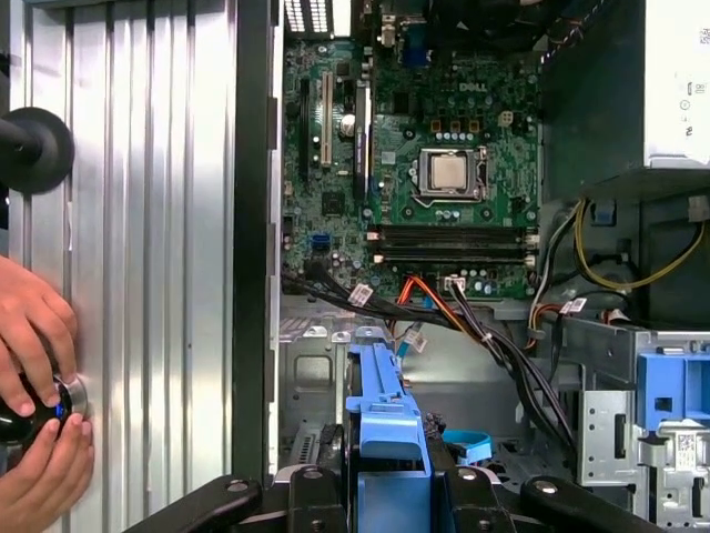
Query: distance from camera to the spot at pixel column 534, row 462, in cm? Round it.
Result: 40 cm
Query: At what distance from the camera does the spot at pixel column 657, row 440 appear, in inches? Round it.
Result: 11 in
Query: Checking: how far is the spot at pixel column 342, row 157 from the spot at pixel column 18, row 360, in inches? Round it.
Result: 13 in
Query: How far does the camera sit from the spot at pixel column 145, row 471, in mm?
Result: 436 mm
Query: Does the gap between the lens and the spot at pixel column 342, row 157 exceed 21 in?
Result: No
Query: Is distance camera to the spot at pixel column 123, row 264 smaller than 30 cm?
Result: No
